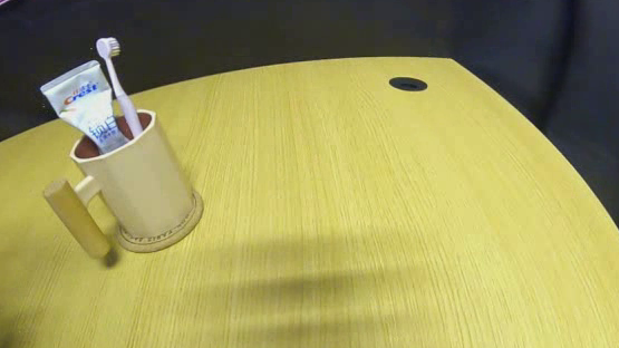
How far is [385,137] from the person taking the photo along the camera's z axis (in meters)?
0.393

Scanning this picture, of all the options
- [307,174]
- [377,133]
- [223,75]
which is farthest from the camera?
[223,75]

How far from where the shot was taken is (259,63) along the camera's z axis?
1.875ft

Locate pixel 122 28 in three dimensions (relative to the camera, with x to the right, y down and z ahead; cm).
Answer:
(-25.7, -28.0, 46.4)

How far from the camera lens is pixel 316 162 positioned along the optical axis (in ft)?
1.194

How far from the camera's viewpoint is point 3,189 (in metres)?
0.409

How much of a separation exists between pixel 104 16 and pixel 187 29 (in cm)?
13.1

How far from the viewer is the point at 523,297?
22.4 centimetres

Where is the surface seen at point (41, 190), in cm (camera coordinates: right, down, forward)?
(-35.8, 0.1, 39.2)

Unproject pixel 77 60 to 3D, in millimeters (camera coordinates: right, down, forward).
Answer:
(-353, -246, 484)

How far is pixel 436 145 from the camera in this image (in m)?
0.379

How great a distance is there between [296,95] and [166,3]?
9.74 inches

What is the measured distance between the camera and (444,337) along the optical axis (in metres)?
0.204

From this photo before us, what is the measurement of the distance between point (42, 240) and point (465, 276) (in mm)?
415

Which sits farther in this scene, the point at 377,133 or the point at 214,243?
the point at 377,133

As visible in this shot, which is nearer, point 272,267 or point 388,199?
point 272,267

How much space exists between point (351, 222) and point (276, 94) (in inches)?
11.18

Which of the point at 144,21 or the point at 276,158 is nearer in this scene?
the point at 276,158

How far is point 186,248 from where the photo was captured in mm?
282

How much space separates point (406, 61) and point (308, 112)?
0.258 m

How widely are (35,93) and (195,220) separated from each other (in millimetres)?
489

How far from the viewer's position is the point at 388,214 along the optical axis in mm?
298

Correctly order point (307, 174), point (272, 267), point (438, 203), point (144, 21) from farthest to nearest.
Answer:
point (144, 21) > point (307, 174) > point (438, 203) > point (272, 267)
